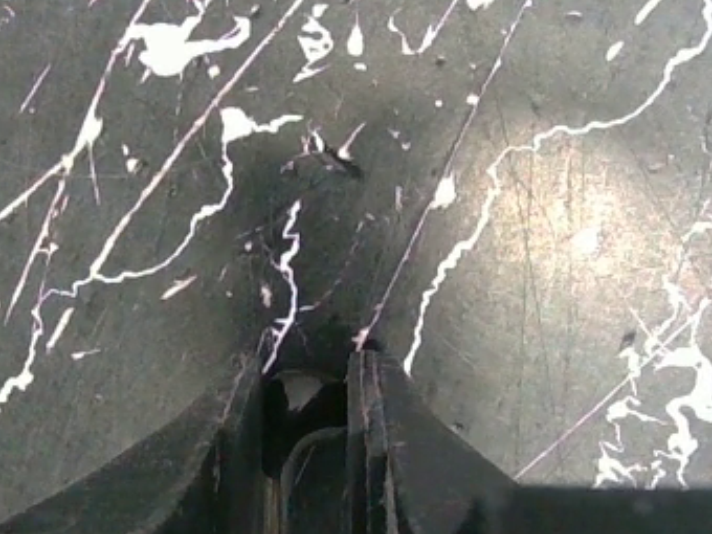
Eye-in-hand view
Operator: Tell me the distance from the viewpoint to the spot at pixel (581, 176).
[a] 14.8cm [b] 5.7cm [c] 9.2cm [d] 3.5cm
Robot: a
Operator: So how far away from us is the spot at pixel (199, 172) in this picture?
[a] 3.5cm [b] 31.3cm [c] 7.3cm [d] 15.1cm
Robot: d
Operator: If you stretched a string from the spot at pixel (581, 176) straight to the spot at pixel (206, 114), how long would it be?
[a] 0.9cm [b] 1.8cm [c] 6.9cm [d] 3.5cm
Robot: c
